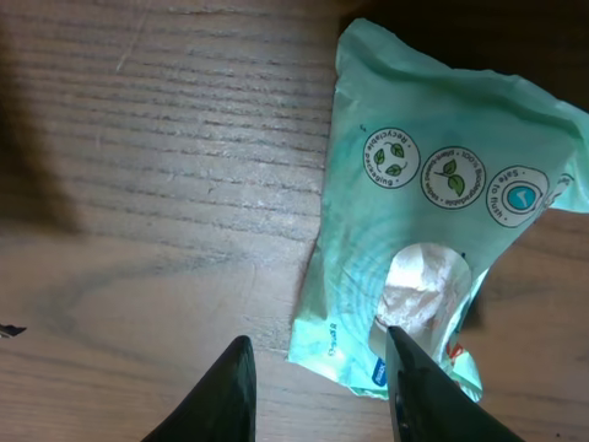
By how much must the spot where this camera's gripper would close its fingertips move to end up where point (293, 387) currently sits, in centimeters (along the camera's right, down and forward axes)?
(-0.3, 4.4, 9.2)

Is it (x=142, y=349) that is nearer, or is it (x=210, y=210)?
(x=210, y=210)

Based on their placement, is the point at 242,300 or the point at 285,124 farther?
the point at 242,300

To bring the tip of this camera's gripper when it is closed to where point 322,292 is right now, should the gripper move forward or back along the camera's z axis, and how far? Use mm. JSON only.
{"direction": "forward", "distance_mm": 32}

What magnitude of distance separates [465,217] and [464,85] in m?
0.032

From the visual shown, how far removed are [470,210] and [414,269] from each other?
0.022m

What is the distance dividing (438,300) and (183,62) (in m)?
0.096

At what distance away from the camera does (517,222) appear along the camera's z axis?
9.3 cm

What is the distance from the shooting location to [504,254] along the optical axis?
0.135 meters

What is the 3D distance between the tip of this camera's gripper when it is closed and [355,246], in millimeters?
35

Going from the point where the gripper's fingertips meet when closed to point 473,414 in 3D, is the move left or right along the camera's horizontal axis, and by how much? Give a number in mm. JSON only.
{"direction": "right", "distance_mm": 23}

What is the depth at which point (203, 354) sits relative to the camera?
179 millimetres

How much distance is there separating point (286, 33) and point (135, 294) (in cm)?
11.5

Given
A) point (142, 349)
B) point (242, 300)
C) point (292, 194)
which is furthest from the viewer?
point (142, 349)

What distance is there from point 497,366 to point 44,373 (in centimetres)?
21.3

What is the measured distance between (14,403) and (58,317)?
0.280 ft

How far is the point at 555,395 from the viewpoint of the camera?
174mm

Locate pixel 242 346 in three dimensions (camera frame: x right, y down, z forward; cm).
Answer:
(-1.1, 2.7, 8.5)

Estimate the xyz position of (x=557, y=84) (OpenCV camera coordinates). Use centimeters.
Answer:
(7.1, -3.7, 10.4)

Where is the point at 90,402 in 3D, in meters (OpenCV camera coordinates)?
(-0.106, 0.094, 0.209)

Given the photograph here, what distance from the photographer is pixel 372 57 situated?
9.7 centimetres

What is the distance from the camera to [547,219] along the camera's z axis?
0.126 meters

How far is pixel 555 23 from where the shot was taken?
3.78 inches

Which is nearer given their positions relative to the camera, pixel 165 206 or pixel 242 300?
pixel 165 206

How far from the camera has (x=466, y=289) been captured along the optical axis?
0.105 metres

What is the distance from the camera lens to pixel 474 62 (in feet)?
0.337

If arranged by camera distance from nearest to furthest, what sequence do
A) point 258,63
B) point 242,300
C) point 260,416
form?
point 258,63, point 242,300, point 260,416
